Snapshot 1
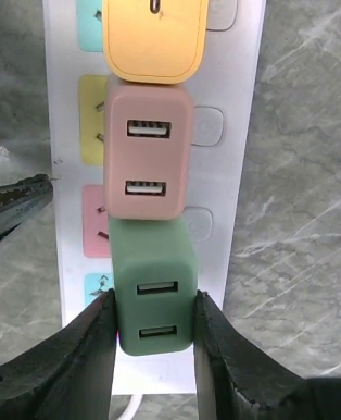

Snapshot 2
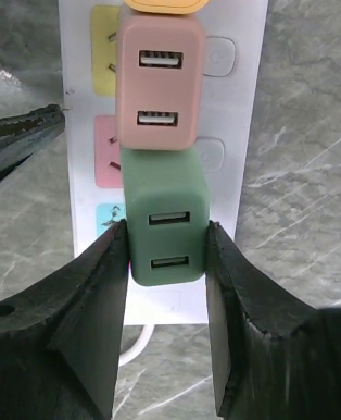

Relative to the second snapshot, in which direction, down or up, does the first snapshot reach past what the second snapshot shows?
Up.
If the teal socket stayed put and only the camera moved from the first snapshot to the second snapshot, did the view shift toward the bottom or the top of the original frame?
The bottom.
